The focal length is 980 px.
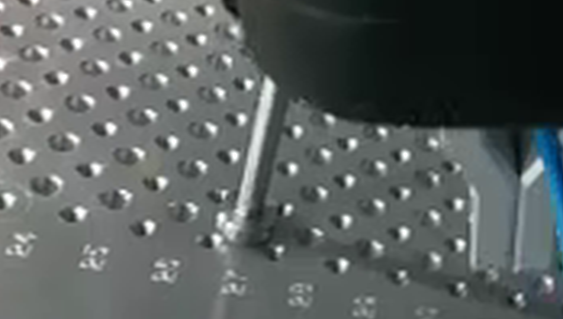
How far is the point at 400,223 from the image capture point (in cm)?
32.7

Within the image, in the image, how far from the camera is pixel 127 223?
0.30 metres

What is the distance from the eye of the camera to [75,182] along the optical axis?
1.031 feet

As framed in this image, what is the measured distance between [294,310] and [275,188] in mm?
52

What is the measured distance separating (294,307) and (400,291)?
35mm

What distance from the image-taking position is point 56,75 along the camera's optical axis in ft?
1.15

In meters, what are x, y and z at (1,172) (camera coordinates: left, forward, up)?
(0.082, 0.311, -0.004)

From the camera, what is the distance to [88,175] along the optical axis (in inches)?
12.69

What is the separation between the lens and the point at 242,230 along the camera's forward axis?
1.005 feet

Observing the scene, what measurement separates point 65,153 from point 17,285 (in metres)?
0.06

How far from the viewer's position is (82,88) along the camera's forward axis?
1.136ft

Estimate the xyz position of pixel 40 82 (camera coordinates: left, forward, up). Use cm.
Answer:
(7.9, 34.5, 2.5)

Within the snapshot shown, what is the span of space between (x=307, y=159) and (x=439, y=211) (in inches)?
1.94

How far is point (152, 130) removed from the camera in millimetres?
338

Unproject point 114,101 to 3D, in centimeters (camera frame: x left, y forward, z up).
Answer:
(5.5, 34.5, 1.9)

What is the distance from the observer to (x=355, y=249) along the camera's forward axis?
12.37 inches

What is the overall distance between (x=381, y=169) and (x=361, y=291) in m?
0.06
